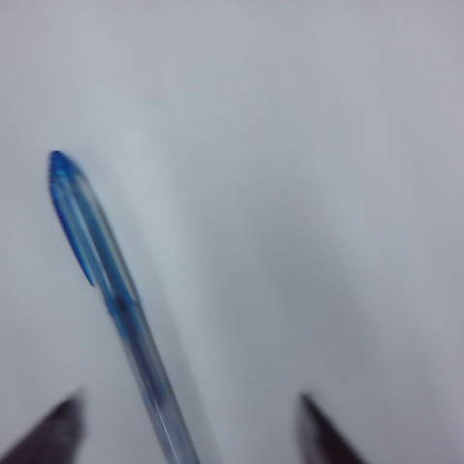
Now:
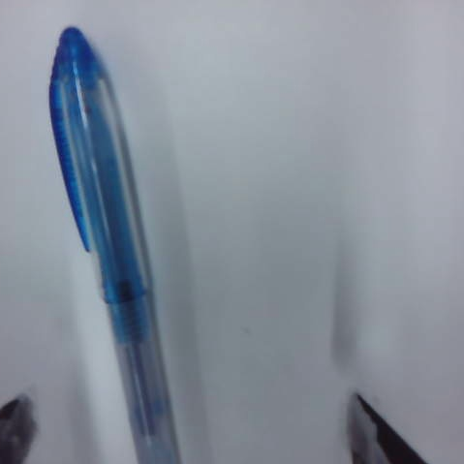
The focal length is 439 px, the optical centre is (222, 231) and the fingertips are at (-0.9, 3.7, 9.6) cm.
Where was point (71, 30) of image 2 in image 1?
[55, 152]
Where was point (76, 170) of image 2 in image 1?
[74, 233]
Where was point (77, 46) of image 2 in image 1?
[60, 160]
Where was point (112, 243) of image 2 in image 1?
[106, 275]
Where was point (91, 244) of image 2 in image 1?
[93, 280]
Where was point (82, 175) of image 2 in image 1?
[79, 235]
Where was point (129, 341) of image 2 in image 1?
[131, 339]
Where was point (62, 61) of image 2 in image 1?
[54, 171]
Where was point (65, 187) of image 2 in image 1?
[71, 245]
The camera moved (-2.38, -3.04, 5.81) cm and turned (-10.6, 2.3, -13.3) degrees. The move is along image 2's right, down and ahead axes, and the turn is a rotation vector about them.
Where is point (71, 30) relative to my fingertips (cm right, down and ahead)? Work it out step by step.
Match in image 1: (55, 152)
Lens distortion: small, but the parallax is too slight for a reliable depth
Depth: about 10.6 cm
Right of the camera = (x - centre x) * depth / focal length = (71 - 222) * 10.6 / 439 = -3.6 cm
Down from the camera = (y - centre y) * depth / focal length = (30 - 231) * 10.6 / 439 = -4.9 cm
Offset = (right, down, depth) - fingertips = (-3.6, -4.9, 10.6) - (-0.9, 3.7, 9.6) = (-2.7, -8.6, 1.0) cm
Between the fingers? no
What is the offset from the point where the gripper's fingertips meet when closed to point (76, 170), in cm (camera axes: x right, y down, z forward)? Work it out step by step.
Match in image 1: (74, 233)
Lens distortion: small
Corrected for the turn = (74, 233) rotated by (10.6, -2.3, 13.3) degrees = (64, 113)
Shift in y = 113 - 170 = -57 px
Pixels from centre = 113 - 231 = -118 px
Depth = (focal length * move down - pixels from centre * move ahead) / shift = (439 * (-3.04) - (-118) * 5.81) / (-57) = (-1334.56 - (-685.58)) / (-57) = -648.98 / (-57) = 11.4 cm
Right of the camera = (x - centre x) * depth / focal length = (76 - 222) * 11.4 / 439 = -3.8 cm
Down from the camera = (y - centre y) * depth / focal length = (170 - 231) * 11.4 / 439 = -1.6 cm
Offset = (right, down, depth) - fingertips = (-3.8, -1.6, 11.4) - (-0.9, 3.7, 9.6) = (-2.9, -5.3, 1.8) cm
Between the fingers? no
